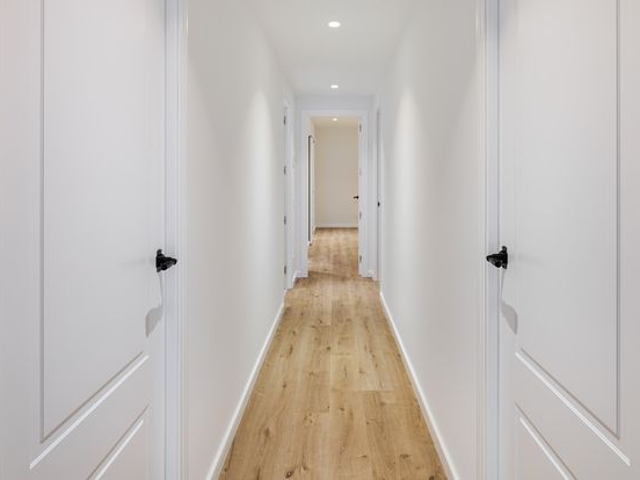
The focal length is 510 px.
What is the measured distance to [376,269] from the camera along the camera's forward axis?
6.63 m

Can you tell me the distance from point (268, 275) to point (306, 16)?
1.89 metres

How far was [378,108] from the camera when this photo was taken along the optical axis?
597 centimetres

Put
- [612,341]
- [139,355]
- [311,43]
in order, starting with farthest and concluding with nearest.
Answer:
1. [311,43]
2. [139,355]
3. [612,341]

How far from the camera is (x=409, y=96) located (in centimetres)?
331

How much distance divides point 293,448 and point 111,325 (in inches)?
61.5

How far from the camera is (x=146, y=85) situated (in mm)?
1391

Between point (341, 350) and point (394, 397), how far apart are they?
0.93 m

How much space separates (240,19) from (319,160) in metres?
10.0

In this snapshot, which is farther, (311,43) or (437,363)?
(311,43)

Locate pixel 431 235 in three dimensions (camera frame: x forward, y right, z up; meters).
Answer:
(2.58, 0.57, 0.02)

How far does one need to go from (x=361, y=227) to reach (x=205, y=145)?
16.0 feet

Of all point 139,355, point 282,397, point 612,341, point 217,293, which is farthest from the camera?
point 282,397

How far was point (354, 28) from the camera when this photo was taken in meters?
3.64

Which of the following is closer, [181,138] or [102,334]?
[102,334]

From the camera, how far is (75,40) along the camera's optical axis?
0.97m

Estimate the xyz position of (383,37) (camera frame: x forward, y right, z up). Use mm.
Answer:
(3842, 474, 1516)

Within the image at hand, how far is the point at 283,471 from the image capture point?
2.24 meters

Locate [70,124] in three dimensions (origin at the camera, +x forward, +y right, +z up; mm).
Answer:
(943, -454, 210)

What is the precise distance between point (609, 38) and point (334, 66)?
4.15 metres

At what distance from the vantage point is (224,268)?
2380 millimetres

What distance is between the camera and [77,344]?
0.98 metres

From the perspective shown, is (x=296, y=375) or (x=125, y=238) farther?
(x=296, y=375)
